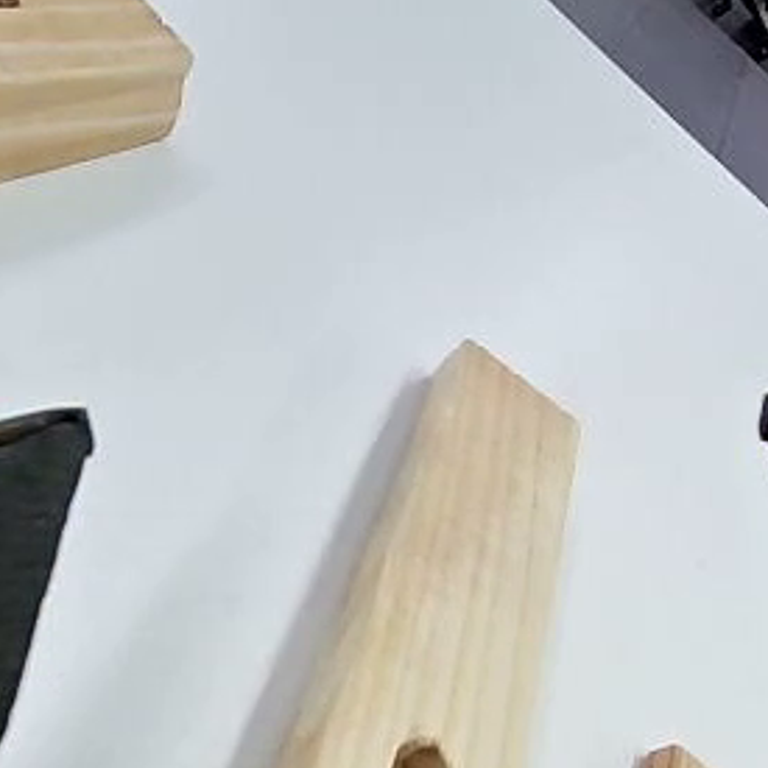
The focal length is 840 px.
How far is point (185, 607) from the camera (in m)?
0.15
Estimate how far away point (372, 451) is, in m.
0.19
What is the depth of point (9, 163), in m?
0.17
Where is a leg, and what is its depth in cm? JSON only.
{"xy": [442, 685], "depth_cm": 14.0}
